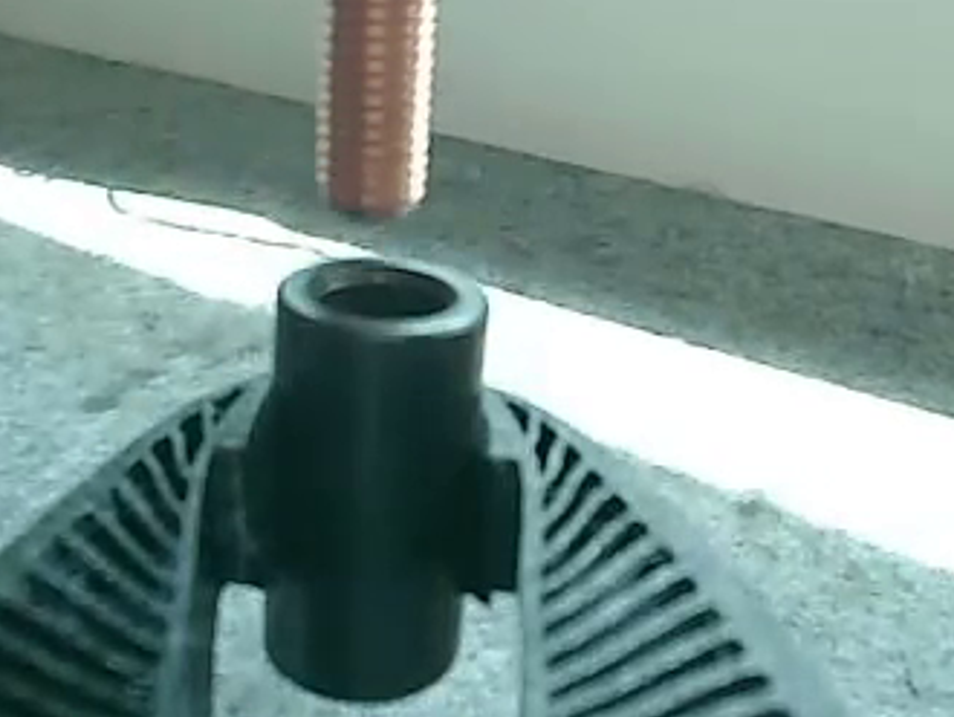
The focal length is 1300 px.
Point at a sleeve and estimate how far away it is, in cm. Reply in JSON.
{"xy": [377, 339], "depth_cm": 11.2}
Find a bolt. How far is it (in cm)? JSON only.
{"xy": [383, 65], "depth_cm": 10.5}
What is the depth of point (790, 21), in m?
0.484
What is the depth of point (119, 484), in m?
0.109
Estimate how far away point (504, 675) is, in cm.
29.6
